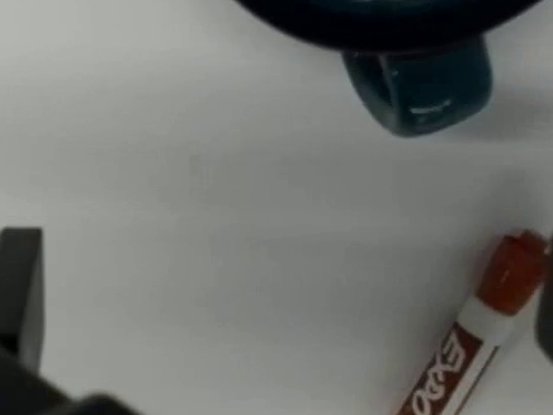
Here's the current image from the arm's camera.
camera range to the cup @ (x=398, y=1) (inches): 9.1
the point at (x=117, y=71) distance from viewpoint (inches): 11.7
the point at (x=168, y=264) observed depth (inches): 12.8
estimated depth of the point at (x=61, y=402) (inches): 3.9
